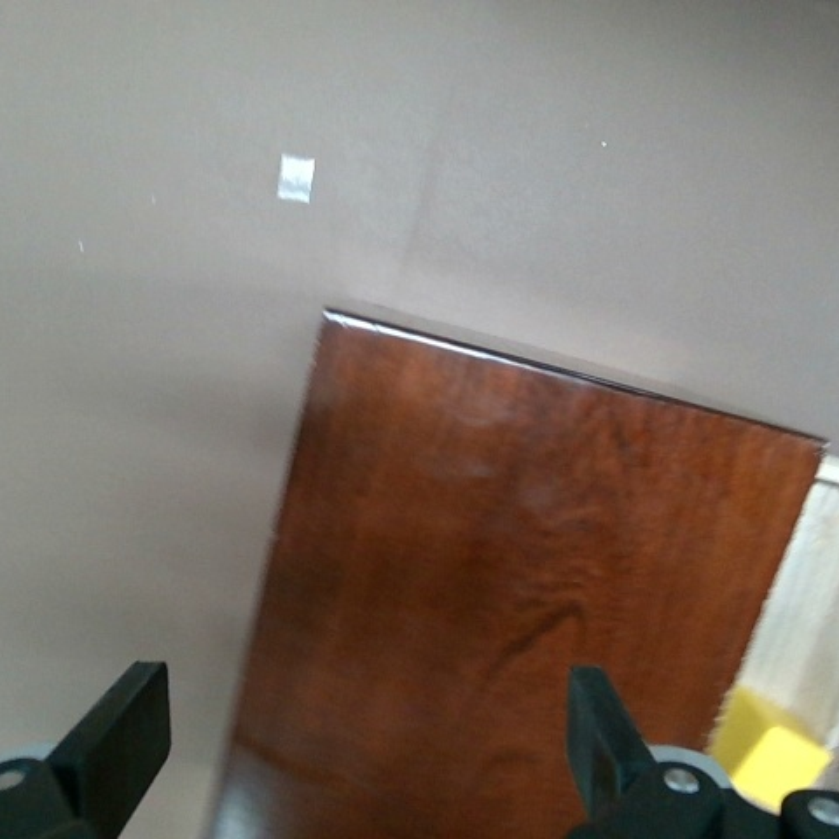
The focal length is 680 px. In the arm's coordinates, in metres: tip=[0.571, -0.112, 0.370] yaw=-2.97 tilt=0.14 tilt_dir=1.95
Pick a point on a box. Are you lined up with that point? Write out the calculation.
Box: pixel (528, 577)
Going straight down, the gripper lands at: (378, 477)
Gap right in the picture ≈ 0.074 m
Gap up in the picture ≈ -0.054 m
Picture right, in the arm's axes = (cos(yaw), sin(yaw)) = (cos(-2.97), sin(-2.97)) = (-0.985, -0.171)
Picture up, in the arm's axes = (-sin(yaw), cos(yaw)) = (0.171, -0.985)
Move = gap right * picture right + gap up * picture up = 0.074 * (-0.985, -0.171) + (-0.054) * (0.171, -0.985) = (-0.082, 0.041) m
Goal = tip + move = (0.571, -0.112) + (-0.082, 0.041) = (0.489, -0.071) m
Distance to move = sqrt((-0.082)^2 + 0.041^2) = 0.092 m
Lined up (within 0.02 m)? 0.092 >= 0.02, so no
